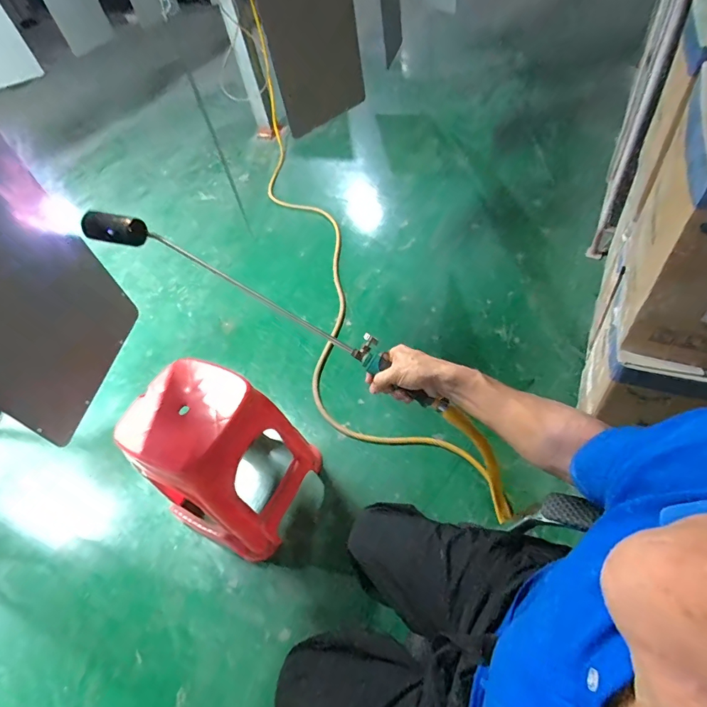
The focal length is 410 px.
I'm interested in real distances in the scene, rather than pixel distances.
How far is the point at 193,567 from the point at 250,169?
7.309 feet

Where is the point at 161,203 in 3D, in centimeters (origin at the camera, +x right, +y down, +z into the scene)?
(-120.1, -93.9, 255.7)

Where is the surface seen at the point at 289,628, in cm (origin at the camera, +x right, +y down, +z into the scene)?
(-16.2, 69.8, 103.9)

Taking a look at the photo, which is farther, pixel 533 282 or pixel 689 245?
pixel 533 282

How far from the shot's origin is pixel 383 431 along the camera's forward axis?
1336 mm

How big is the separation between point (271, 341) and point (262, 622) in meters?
0.976

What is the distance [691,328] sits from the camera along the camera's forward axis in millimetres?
724

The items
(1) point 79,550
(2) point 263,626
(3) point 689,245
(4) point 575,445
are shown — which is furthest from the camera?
(1) point 79,550

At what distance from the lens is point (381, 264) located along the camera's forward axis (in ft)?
6.013

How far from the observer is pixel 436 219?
186.4cm

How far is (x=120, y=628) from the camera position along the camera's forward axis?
1122 millimetres

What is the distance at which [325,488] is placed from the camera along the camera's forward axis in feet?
4.007

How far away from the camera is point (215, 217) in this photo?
225.1 centimetres

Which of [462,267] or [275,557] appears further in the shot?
[462,267]

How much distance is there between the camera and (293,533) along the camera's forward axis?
3.881ft

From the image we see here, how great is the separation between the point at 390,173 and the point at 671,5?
1.312 metres

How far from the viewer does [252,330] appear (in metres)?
1.726

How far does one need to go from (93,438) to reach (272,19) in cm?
154.4

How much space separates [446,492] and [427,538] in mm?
583

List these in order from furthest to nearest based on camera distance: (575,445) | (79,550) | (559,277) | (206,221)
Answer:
(206,221)
(559,277)
(79,550)
(575,445)

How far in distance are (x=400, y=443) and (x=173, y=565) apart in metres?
0.763

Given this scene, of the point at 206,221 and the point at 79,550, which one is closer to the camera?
the point at 79,550

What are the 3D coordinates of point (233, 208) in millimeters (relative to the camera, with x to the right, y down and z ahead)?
(-674, -814, 2303)
